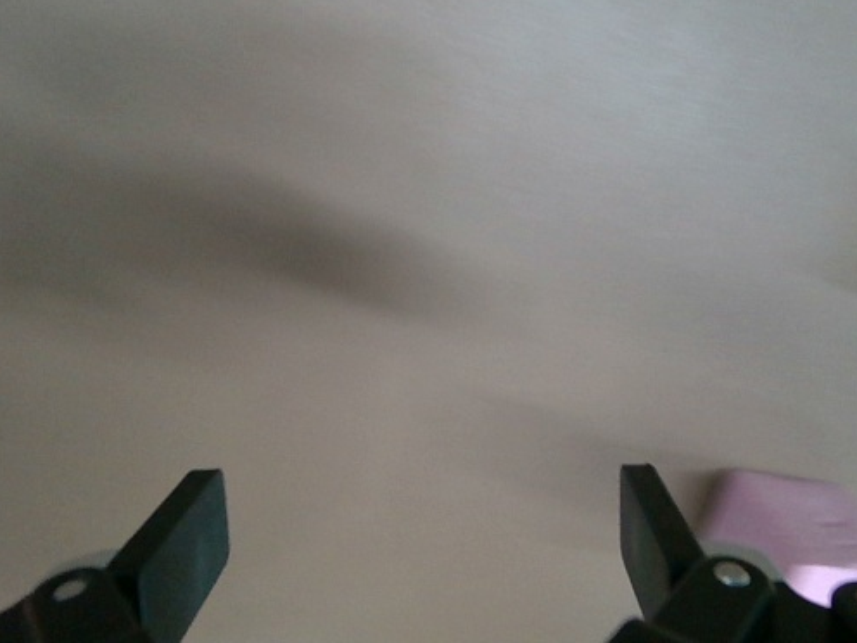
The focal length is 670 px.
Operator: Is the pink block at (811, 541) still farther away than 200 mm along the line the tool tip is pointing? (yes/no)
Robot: No.
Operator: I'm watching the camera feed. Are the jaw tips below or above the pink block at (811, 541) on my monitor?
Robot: In the frame, the jaw tips are above the pink block at (811, 541).
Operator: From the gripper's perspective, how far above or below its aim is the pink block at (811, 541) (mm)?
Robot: Jog 85 mm down.
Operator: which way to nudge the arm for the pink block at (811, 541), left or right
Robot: It's right for the pink block at (811, 541).
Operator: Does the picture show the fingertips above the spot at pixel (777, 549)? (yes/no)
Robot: Yes.
